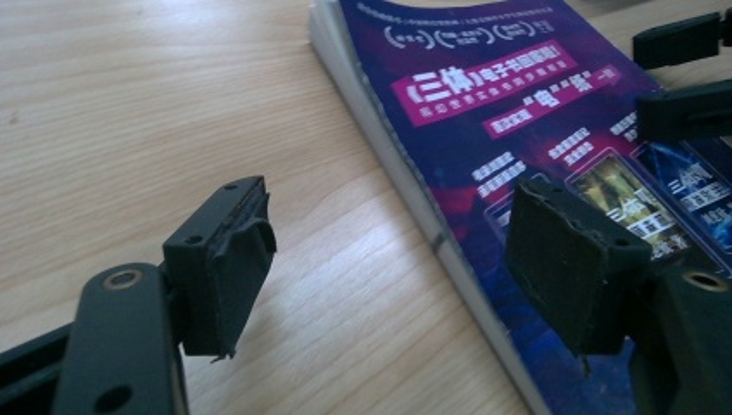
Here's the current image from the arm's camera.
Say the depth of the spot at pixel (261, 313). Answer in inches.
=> 4.9 inches
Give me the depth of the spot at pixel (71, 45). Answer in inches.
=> 6.6 inches
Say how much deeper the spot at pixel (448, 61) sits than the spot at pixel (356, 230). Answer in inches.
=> 1.8 inches
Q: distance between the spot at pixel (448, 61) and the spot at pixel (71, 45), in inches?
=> 6.9 inches
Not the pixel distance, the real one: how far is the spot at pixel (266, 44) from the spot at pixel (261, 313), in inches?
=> 5.4 inches
